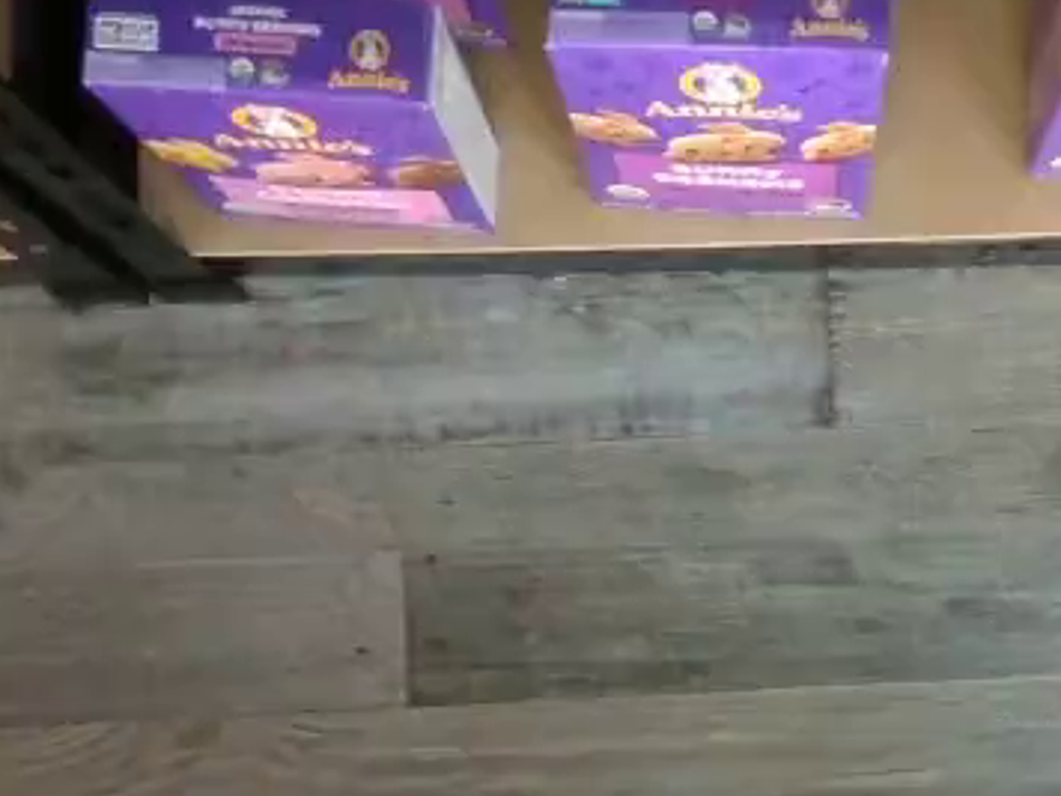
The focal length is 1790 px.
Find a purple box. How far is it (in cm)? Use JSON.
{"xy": [296, 105], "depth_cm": 73.2}
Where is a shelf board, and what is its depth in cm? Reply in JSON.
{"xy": [964, 204], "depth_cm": 92.9}
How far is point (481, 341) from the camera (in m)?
0.992
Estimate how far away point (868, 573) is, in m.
0.980
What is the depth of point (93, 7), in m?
0.721
